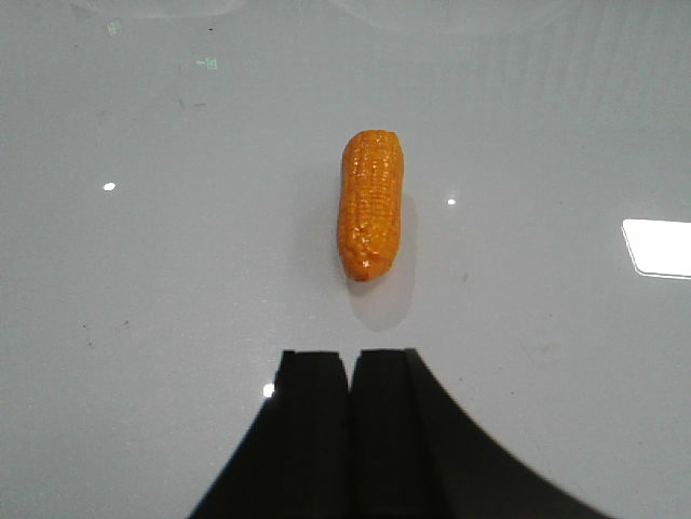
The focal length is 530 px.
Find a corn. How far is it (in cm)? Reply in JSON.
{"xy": [373, 156], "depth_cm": 35.1}
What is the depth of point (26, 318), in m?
0.31
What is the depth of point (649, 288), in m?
0.31
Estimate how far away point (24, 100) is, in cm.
53.6
